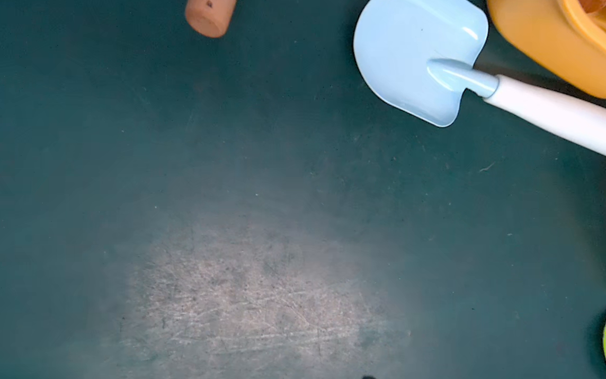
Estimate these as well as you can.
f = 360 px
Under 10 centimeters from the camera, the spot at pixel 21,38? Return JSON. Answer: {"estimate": false}
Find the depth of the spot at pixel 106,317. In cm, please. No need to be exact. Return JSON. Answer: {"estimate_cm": 23}
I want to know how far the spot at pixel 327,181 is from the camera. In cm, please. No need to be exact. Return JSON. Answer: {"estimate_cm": 24}
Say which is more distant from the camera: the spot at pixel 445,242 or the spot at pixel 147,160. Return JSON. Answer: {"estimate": "spot at pixel 445,242"}
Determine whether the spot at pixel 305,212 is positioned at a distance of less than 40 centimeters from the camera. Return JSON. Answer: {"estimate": true}
